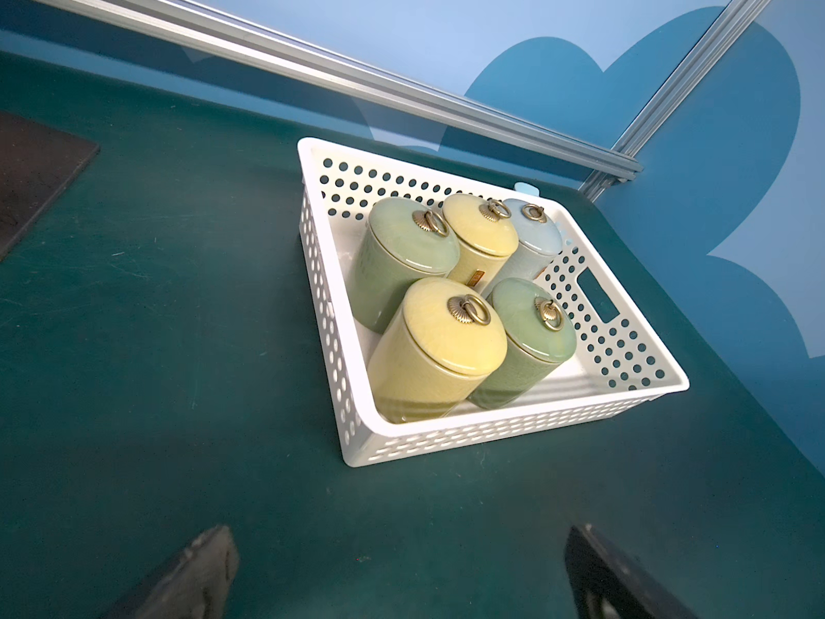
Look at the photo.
If the white perforated basket at <623, 368> were pushed a little toward the right edge of the frame, would it get farther from the centre?
[A] yes
[B] no
Answer:
[A] yes
Which direction, right or left, would a camera pan that heads toward the white perforated basket at <623, 368>?
[A] left
[B] right
Answer:
[B] right
Once the photo is flipped left to right, which side of the frame holds the green canister at <540, 331>, left or right?
[A] left
[B] right
Answer:
[A] left
